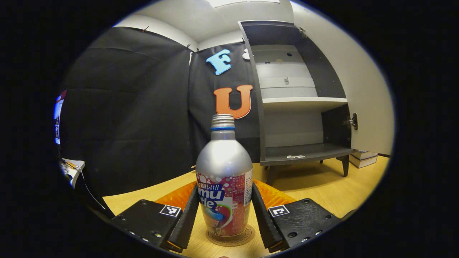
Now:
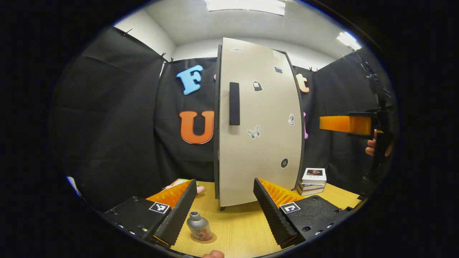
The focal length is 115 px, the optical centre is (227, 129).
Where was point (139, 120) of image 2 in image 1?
[171, 100]
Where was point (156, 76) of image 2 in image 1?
[186, 63]
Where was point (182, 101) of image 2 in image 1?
[215, 81]
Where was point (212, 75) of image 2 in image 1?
[240, 55]
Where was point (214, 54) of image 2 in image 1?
[237, 40]
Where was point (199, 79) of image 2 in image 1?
[228, 60]
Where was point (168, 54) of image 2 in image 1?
[193, 45]
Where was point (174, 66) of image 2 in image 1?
[202, 54]
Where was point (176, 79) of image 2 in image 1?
[206, 64]
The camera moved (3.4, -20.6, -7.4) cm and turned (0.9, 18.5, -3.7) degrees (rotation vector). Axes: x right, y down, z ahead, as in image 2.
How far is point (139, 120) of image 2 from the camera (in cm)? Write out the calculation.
In image 1: (171, 100)
Lens distortion: too large to triangulate
Estimated depth ≈ 70.3 cm
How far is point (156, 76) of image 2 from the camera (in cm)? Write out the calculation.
In image 1: (186, 63)
Lens distortion: too large to triangulate
Estimated depth ≈ 84.2 cm
